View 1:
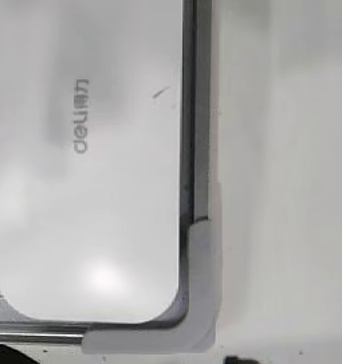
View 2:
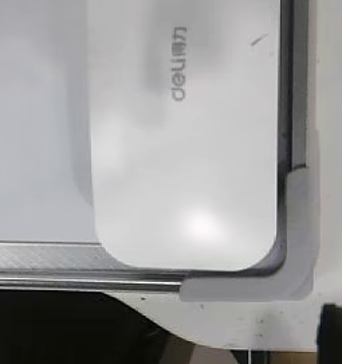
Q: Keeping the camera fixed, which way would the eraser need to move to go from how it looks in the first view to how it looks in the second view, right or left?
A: right
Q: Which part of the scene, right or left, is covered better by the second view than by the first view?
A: left
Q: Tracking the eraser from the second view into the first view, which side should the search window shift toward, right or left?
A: left
